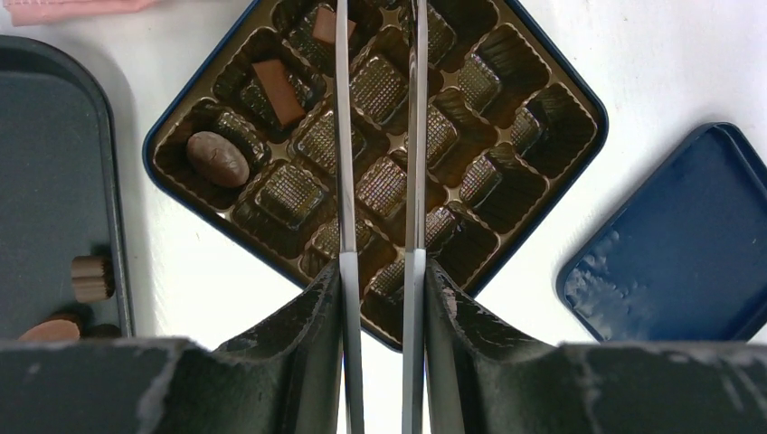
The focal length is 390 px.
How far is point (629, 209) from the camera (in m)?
0.297
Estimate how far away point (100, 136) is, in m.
0.200
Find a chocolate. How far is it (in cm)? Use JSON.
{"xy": [216, 158], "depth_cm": 21.3}
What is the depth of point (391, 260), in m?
0.221
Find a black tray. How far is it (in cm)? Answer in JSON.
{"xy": [60, 212], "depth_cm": 22.3}
